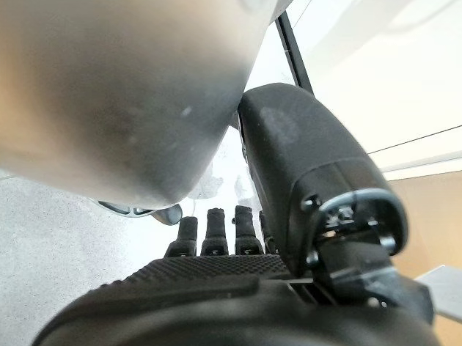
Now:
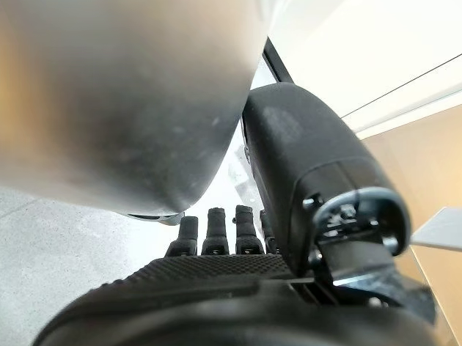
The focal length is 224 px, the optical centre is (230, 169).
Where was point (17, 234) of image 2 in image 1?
[19, 196]
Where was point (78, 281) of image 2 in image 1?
[63, 257]
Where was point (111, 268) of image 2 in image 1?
[97, 252]
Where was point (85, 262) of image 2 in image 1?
[74, 240]
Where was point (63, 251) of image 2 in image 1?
[56, 224]
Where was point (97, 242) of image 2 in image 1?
[90, 223]
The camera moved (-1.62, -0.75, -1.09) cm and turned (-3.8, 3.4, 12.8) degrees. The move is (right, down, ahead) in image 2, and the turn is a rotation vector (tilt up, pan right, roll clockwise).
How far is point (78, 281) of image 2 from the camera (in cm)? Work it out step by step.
Match in image 1: (63, 257)
Lens distortion: small
Corrected for the turn = (63, 257) rotated by (3.8, -3.4, -12.8) degrees = (70, 280)
Shift in x = 70 − 78 = -8 px, too small to triangulate
Depth by eye ≈ 61.5 cm
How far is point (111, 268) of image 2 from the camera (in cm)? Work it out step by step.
Match in image 1: (97, 252)
Lens distortion: small
Corrected for the turn = (97, 252) rotated by (3.8, -3.4, -12.8) degrees = (103, 267)
Shift in x = 103 − 111 = -8 px, too small to triangulate
Depth by eye ≈ 63.7 cm
